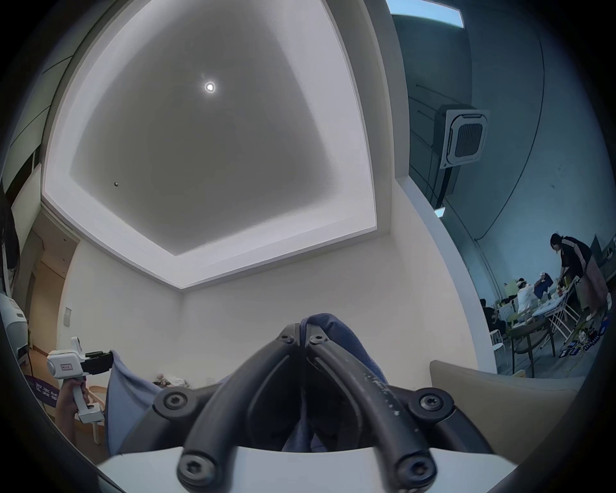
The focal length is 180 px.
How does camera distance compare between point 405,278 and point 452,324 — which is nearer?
point 452,324

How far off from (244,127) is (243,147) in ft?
0.534

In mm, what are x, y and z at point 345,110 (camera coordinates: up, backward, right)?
(972, -1046, 265)

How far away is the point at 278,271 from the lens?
216.0 cm

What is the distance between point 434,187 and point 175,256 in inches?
211.15

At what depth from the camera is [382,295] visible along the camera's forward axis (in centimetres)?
160.9

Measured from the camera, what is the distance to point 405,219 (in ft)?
4.092

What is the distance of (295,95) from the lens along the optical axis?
3.023ft

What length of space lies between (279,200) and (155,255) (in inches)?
85.40

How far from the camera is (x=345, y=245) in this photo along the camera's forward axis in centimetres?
197.3

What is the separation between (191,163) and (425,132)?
161.53 inches

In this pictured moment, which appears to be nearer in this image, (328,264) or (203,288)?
(328,264)

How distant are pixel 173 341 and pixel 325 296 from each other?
2.456m

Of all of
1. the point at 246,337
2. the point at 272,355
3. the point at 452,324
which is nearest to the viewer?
the point at 272,355

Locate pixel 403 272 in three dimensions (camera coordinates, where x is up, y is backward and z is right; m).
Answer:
(-0.257, -1.638, 0.940)

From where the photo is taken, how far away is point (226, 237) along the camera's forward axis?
204.4 cm

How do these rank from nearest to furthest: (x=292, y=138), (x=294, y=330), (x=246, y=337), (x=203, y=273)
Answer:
(x=294, y=330)
(x=292, y=138)
(x=246, y=337)
(x=203, y=273)

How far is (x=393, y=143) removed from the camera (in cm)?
95.7

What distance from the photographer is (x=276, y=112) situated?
3.281ft

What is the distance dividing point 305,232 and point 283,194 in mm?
609

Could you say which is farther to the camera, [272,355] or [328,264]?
[328,264]

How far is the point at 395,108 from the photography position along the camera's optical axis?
2.491 ft

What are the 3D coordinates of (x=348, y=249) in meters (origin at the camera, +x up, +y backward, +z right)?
(-0.031, -1.984, 0.447)
